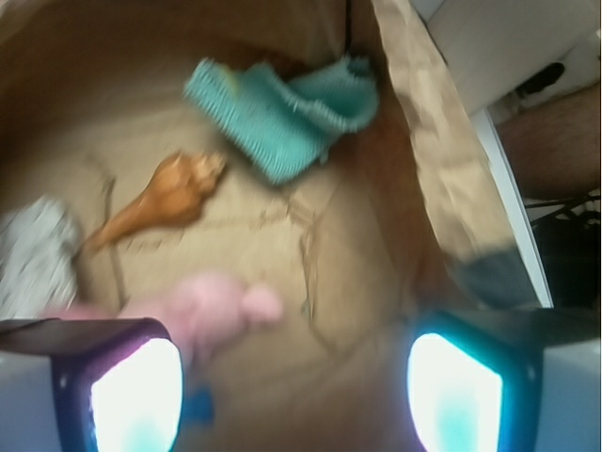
How far apart, point to point, are the paper wall at (422, 142) and the point at (192, 342)?
about 133 millimetres
Does this frame include the orange shell? Yes or no?
yes
